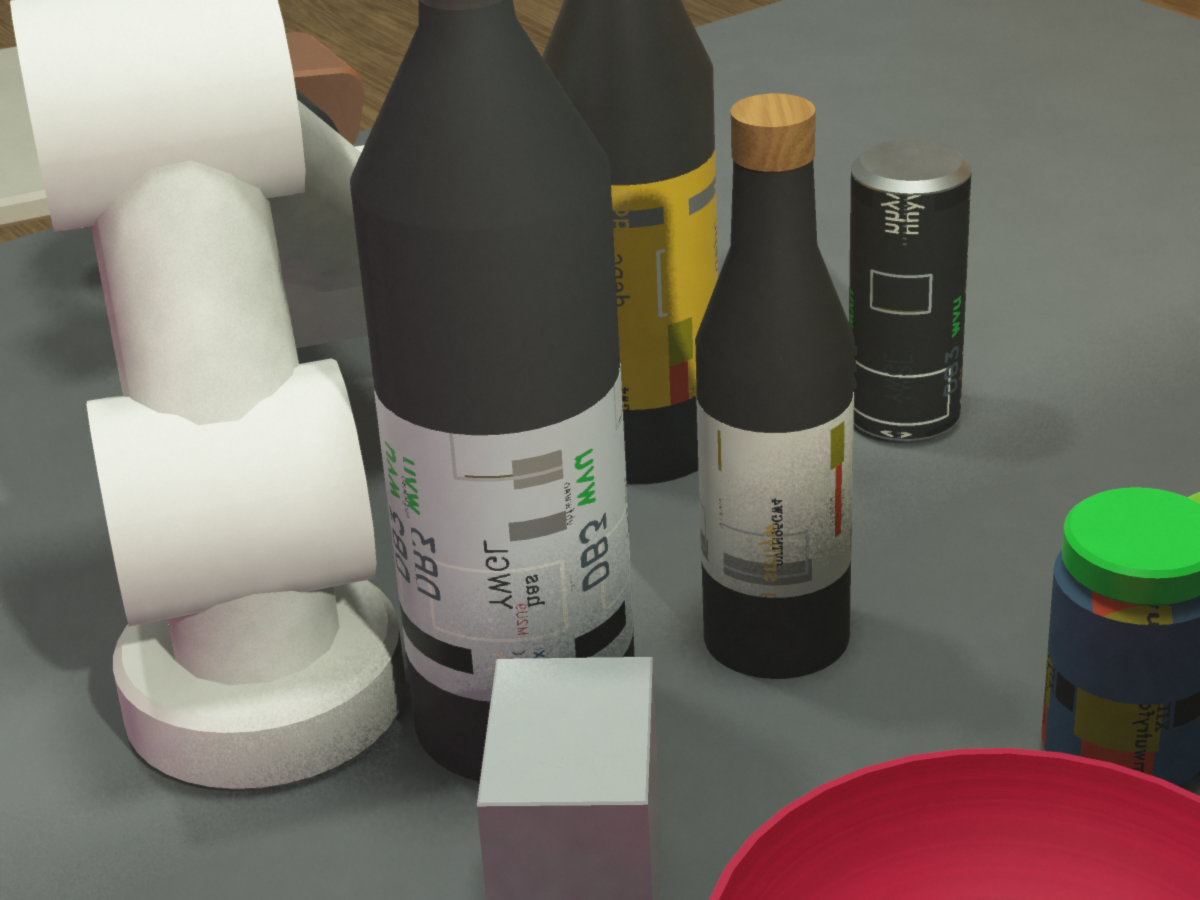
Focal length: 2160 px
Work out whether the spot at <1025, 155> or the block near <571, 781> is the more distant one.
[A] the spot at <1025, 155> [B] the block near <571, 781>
[A]
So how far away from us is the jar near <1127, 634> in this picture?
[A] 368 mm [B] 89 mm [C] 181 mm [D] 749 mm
[D]
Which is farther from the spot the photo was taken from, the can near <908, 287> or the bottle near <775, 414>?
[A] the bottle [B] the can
[B]
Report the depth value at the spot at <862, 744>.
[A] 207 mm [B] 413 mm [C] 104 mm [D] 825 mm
[D]
